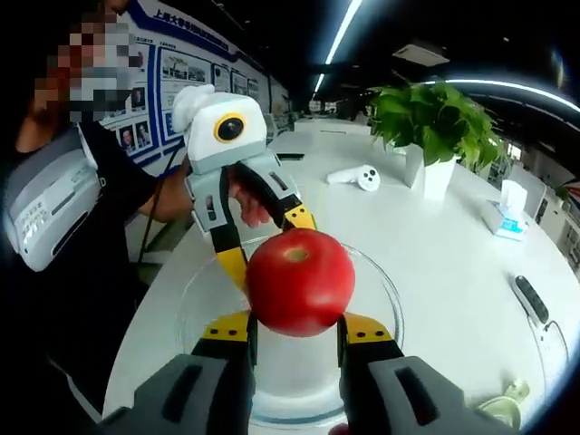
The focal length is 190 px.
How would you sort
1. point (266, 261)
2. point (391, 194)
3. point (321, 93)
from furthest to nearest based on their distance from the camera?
point (321, 93) → point (391, 194) → point (266, 261)

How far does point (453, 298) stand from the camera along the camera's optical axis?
6.95 inches

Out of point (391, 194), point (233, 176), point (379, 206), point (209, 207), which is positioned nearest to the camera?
point (209, 207)

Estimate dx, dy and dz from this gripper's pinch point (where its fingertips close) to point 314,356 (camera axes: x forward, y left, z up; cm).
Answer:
(1.7, -0.3, -6.7)

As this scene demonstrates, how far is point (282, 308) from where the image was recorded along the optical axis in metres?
0.087

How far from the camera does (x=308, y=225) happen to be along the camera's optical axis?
6.30 inches

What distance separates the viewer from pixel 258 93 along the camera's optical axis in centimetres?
436.6

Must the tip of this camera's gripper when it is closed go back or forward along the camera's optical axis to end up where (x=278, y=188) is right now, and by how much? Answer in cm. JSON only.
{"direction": "forward", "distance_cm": 4.6}

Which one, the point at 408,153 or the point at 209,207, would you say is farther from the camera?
the point at 408,153

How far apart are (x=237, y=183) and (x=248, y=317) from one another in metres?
0.152

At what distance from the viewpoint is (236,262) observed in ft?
0.447

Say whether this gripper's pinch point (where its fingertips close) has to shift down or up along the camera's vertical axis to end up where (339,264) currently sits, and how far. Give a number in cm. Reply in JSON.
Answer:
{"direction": "up", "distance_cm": 3.4}

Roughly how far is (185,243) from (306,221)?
0.236 meters

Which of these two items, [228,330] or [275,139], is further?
[275,139]

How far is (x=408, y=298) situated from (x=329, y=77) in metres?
6.227

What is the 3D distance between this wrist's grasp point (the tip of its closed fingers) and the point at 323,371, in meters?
0.076

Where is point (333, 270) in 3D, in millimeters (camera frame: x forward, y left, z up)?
(94, -17, -24)

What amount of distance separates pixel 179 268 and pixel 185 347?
0.414 ft

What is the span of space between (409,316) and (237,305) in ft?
0.631

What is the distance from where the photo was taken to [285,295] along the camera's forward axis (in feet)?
0.287

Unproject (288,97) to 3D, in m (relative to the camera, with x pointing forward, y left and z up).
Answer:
(5.192, 0.358, 4.051)

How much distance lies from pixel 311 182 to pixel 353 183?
4.43 inches

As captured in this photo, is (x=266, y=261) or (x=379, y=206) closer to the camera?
(x=266, y=261)

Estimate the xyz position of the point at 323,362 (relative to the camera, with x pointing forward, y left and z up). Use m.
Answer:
(0.140, -0.021, -0.125)

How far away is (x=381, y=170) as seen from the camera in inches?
23.01

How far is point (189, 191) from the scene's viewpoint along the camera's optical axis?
15.9cm

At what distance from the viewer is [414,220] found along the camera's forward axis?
1.098 feet
